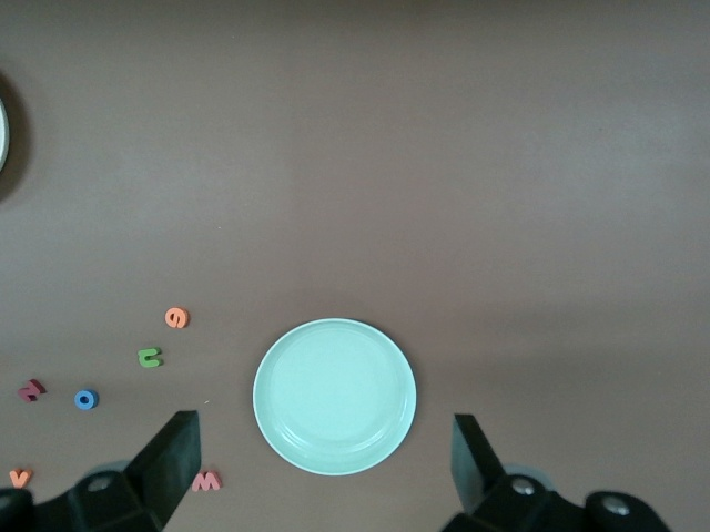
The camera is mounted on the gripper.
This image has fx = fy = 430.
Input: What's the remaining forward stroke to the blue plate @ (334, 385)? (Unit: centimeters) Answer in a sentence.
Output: In the pointing direction, the distance still to close between the jaws and the blue plate @ (334, 385) is 36.0 centimeters.
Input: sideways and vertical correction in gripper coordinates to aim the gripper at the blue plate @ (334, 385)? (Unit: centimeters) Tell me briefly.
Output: Go 1.5 centimeters to the left and 12.9 centimeters down.
